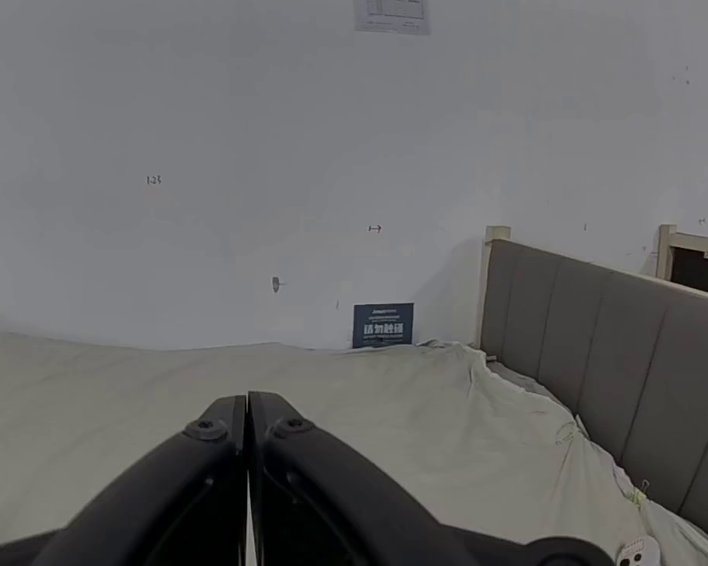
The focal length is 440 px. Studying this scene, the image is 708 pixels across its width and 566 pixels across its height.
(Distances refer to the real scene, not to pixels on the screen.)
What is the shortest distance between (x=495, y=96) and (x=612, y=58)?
1.807 ft

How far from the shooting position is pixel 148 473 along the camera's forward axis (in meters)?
0.069

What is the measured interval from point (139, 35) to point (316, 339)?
0.999 meters

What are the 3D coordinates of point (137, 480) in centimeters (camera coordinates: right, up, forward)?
(-3.6, -3.7, 6.7)

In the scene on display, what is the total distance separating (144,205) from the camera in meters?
1.066

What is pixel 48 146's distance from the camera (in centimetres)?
96.9

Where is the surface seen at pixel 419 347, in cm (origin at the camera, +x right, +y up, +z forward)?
(18.5, -18.2, 122.5)

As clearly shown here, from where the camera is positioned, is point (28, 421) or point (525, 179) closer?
point (28, 421)

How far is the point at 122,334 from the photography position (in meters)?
1.126

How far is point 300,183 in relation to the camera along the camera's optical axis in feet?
3.735

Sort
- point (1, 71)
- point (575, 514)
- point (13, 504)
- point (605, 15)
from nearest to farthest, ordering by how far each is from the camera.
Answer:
point (13, 504) < point (575, 514) < point (1, 71) < point (605, 15)

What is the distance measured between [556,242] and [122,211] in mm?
1317

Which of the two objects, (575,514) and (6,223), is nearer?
(575,514)

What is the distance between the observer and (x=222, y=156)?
108.1 cm

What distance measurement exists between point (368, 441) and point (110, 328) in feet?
2.666

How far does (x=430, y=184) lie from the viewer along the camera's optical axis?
121.2 cm

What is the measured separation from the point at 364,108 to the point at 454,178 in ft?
1.064

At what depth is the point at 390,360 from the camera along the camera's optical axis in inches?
44.08

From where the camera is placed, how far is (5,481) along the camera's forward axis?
1.539 ft

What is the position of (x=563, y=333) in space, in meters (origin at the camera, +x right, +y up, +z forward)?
(0.425, -0.111, 0.837)

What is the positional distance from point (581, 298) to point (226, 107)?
958 mm

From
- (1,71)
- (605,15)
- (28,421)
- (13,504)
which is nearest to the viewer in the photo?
(13,504)

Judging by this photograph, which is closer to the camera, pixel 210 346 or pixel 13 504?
pixel 13 504
